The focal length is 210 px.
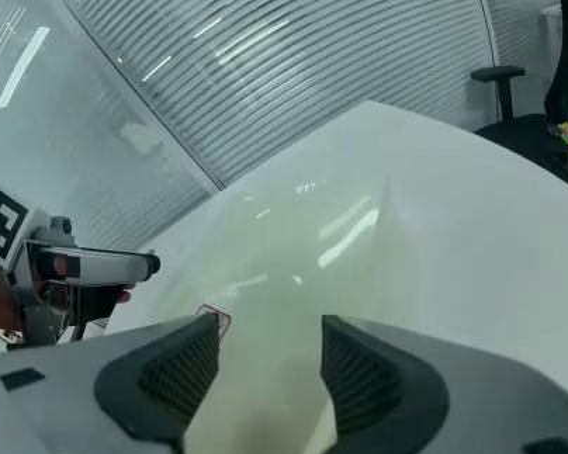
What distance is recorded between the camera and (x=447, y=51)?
0.445 m

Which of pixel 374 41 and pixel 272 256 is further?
pixel 374 41

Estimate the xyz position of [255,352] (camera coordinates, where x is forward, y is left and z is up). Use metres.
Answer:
(0.208, 0.029, -0.132)

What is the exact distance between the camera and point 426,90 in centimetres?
52.3

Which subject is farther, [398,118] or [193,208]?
[193,208]

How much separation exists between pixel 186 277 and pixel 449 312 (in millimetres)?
378

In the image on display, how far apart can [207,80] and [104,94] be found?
0.856 ft

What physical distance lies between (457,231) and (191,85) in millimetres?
571

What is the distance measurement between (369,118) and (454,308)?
38.8 centimetres

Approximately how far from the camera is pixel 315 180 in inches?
13.91

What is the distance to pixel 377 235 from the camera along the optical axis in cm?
22.7

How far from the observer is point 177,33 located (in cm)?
33.1

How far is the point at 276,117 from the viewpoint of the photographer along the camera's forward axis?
509mm

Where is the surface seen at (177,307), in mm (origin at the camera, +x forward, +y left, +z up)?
(322, 173, -136)

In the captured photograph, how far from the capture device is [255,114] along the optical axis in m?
0.494

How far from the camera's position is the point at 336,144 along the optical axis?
0.396 metres

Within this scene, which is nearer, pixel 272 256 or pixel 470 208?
pixel 470 208

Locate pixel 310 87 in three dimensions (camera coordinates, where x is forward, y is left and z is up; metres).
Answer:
(0.477, -0.071, 0.354)

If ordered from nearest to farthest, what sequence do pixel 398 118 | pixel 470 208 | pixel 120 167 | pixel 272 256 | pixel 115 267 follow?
pixel 115 267
pixel 470 208
pixel 272 256
pixel 398 118
pixel 120 167

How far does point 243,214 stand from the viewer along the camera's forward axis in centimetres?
40.1

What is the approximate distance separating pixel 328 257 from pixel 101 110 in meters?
0.607

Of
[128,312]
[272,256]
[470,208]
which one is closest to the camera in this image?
[470,208]

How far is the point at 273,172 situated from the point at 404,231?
1.014 feet
